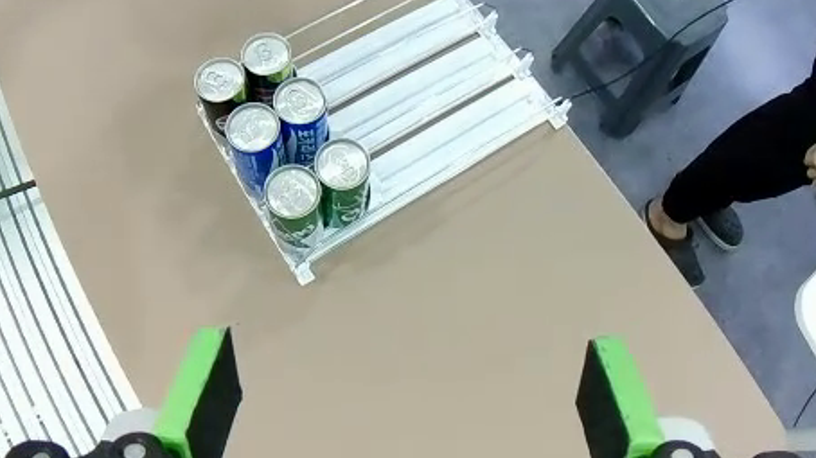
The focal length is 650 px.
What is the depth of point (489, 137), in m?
0.765
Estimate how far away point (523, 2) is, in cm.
195.9
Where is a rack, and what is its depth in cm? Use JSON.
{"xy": [428, 88], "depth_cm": 78.3}
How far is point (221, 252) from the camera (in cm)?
69.2
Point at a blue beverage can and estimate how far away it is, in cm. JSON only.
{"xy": [301, 106], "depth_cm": 61.0}
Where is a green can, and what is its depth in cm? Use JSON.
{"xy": [340, 160], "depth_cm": 59.2}
